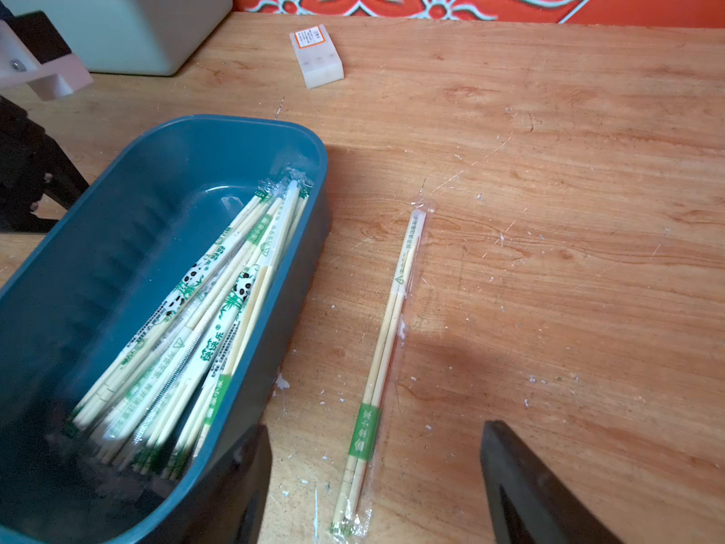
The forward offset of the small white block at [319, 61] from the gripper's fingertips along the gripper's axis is 36.4 cm.
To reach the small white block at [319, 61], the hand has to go left.
